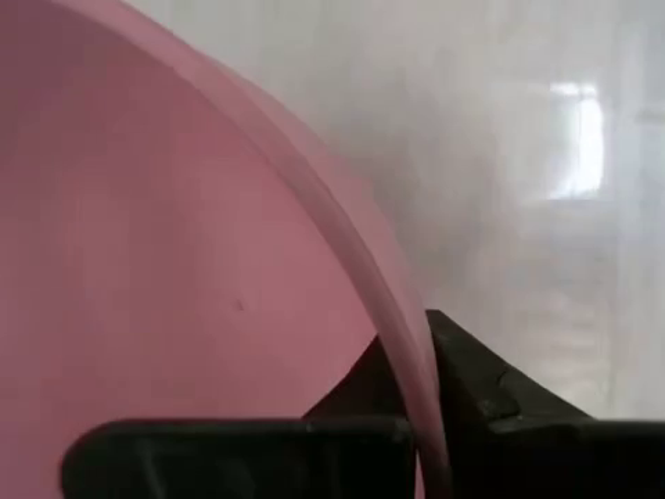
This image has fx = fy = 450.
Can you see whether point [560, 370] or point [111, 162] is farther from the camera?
point [560, 370]
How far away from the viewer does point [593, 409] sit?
17.4cm
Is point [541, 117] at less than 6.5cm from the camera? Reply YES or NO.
NO
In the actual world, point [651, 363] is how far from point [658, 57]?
11.5cm
